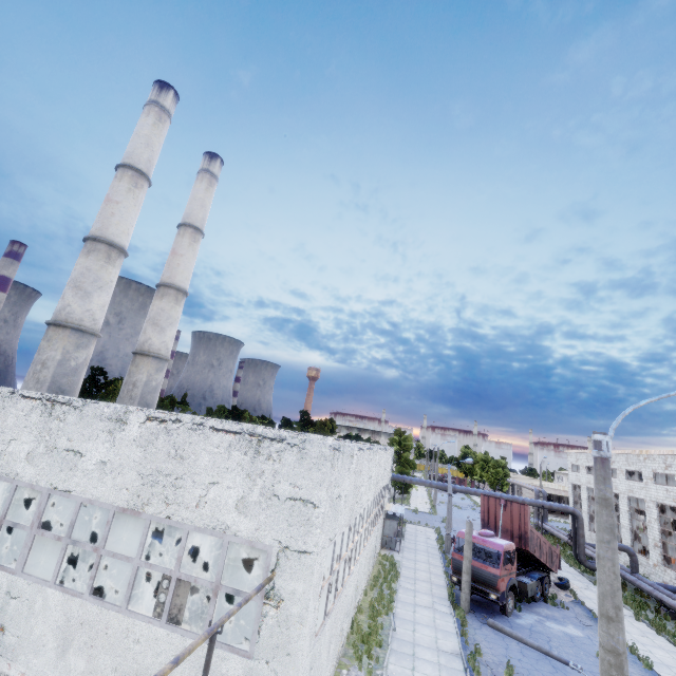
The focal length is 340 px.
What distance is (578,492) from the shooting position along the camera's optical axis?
47.1m

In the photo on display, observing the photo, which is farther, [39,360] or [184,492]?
[39,360]

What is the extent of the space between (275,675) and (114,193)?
92.3ft

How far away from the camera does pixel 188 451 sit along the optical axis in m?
10.2

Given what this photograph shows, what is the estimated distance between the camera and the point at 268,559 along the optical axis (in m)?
8.87

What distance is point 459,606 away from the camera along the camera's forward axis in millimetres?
18109

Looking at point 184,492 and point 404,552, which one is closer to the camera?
point 184,492

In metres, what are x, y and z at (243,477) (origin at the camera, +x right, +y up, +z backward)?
(-2.69, -3.99, -9.62)

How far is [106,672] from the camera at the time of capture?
349 inches

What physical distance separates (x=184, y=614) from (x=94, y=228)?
78.8 feet

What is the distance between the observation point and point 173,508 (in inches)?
386

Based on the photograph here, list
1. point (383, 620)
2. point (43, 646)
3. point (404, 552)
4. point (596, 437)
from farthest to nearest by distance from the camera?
point (404, 552) > point (383, 620) > point (43, 646) > point (596, 437)

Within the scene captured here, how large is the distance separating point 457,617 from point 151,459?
59.3 feet

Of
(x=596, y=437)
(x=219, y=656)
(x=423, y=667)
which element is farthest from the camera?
(x=423, y=667)

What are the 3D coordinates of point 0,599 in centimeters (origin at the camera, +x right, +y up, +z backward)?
(-1010, -783, -1012)

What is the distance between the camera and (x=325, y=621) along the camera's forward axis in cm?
1040

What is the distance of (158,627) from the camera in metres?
8.91

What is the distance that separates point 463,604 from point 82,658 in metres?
18.0

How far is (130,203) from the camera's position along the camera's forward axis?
24391 millimetres

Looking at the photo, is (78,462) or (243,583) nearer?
(78,462)

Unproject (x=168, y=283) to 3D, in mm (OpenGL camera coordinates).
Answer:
(-14733, 4728, -29375)

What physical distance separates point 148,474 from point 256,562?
14.2 m

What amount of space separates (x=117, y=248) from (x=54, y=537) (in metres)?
19.2
